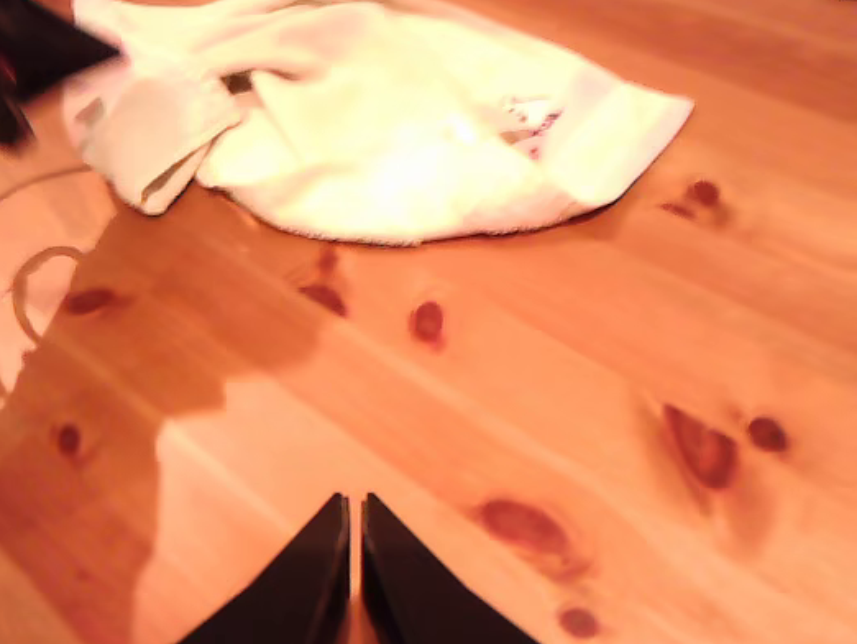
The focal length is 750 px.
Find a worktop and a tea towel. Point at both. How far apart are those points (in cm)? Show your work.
Worktop: pixel (496, 439), depth ≈ 32.7 cm
Tea towel: pixel (383, 125), depth ≈ 43.3 cm
Offset across the image ≈ 17.6 cm
Depth offset = 43.3 - 32.7 = 10.6 cm
Straight-line distance = sqrt(offset across the image^2 + depth offset^2) = sqrt(17.6^2 + 10.6^2) = 20.5 cm
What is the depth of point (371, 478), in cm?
33.0
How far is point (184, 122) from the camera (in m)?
0.45
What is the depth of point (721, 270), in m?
0.34
